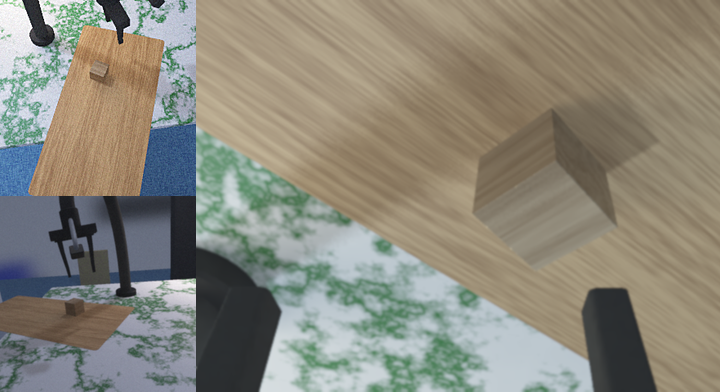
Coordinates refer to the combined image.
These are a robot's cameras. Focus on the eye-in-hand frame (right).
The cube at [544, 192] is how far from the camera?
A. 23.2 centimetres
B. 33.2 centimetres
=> A.
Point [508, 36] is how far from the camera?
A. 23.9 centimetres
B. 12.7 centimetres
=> A.
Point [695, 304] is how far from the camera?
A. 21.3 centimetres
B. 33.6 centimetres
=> B.
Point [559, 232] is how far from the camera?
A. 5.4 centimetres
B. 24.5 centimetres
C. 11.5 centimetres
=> B.
